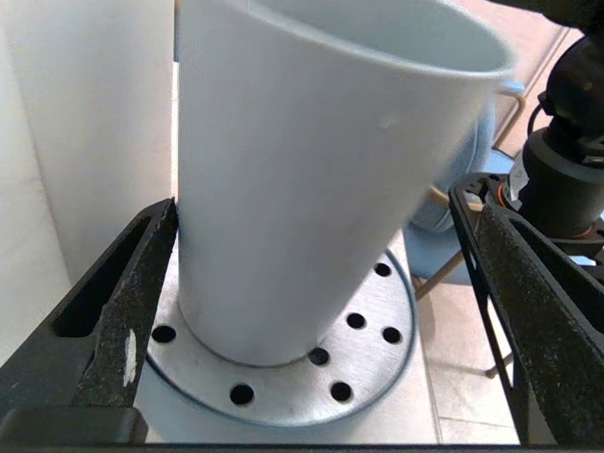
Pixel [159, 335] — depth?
0.149 metres
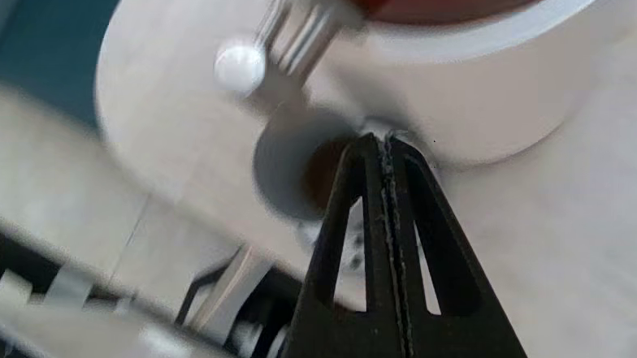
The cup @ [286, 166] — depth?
0.332 metres
